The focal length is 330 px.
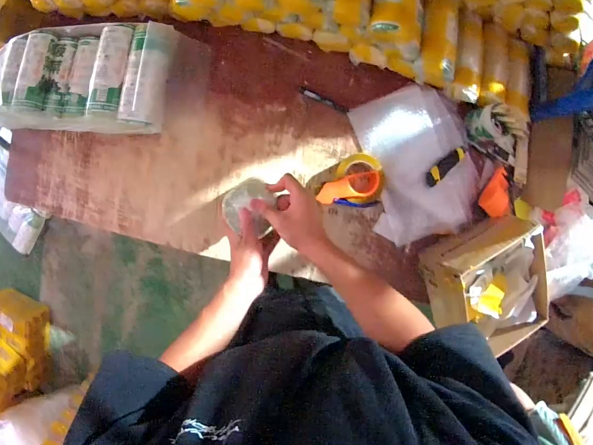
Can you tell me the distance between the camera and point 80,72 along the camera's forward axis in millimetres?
639

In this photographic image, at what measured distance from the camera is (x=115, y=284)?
5.390 ft

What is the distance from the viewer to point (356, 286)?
1.519 feet

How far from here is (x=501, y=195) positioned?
0.796m

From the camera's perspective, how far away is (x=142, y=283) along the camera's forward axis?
1.630 m

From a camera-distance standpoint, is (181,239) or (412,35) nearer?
(412,35)

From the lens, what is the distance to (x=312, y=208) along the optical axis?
509 millimetres

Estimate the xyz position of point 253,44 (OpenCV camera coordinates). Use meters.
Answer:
(-0.092, -0.457, 0.753)

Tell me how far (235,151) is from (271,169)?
0.107 m

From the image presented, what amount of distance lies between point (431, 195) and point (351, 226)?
228 millimetres

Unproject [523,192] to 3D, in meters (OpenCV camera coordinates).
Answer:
(0.697, -0.085, 0.815)

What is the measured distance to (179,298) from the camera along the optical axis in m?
1.549

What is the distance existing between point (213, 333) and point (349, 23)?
0.637 metres

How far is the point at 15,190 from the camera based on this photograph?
0.737 metres

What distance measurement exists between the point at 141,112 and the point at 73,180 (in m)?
0.343

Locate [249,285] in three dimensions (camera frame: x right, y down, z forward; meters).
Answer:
(-0.071, 0.099, 0.505)

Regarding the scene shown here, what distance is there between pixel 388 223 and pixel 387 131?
0.729ft

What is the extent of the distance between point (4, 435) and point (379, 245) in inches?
74.21

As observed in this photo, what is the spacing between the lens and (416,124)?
767mm
